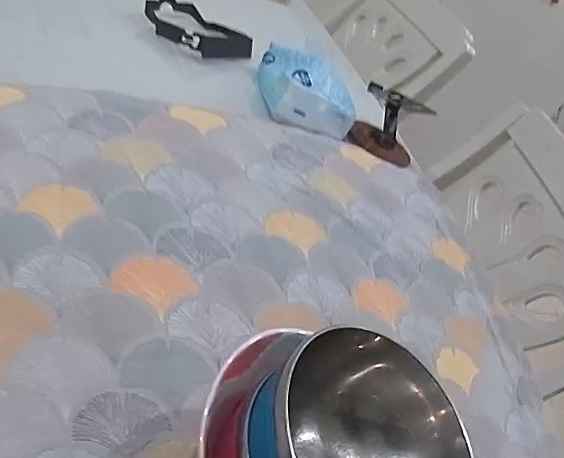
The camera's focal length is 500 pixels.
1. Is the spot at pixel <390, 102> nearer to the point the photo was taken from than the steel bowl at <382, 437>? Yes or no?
no
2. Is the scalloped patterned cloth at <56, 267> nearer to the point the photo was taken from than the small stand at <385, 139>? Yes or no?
yes
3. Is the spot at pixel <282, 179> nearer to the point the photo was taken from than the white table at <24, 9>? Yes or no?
yes
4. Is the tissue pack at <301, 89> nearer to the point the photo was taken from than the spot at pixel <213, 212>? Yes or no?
no
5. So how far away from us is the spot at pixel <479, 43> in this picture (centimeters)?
134.2 centimeters
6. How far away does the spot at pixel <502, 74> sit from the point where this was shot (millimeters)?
1441 millimeters
